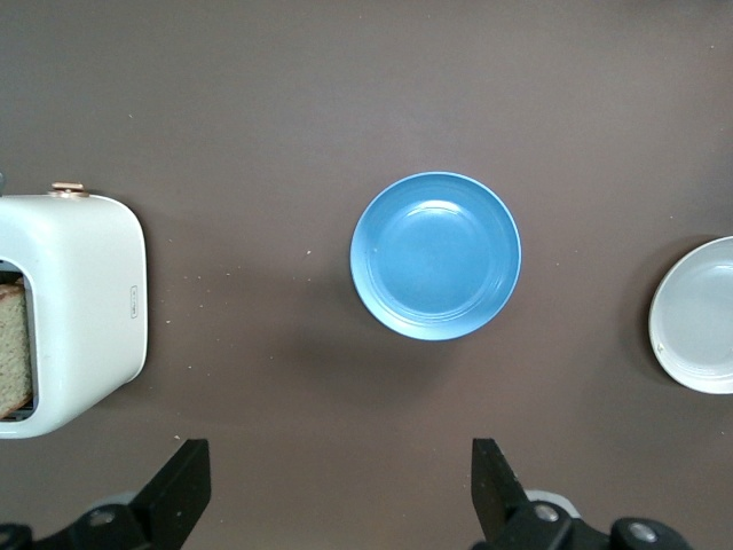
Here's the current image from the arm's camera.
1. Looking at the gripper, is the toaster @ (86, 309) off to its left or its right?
Left.
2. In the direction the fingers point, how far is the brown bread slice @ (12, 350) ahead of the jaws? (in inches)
Approx. 8.6 inches.
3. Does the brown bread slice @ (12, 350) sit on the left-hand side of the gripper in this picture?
Yes.
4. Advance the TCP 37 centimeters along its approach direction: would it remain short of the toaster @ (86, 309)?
No.
